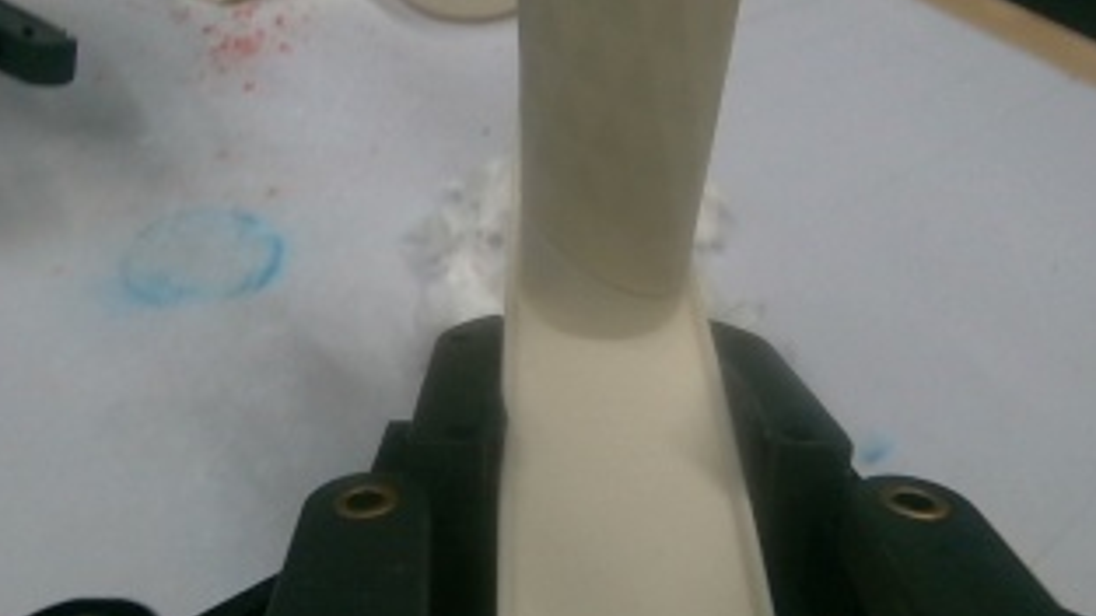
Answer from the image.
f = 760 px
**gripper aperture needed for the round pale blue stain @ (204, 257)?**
Maybe 0.048 meters.

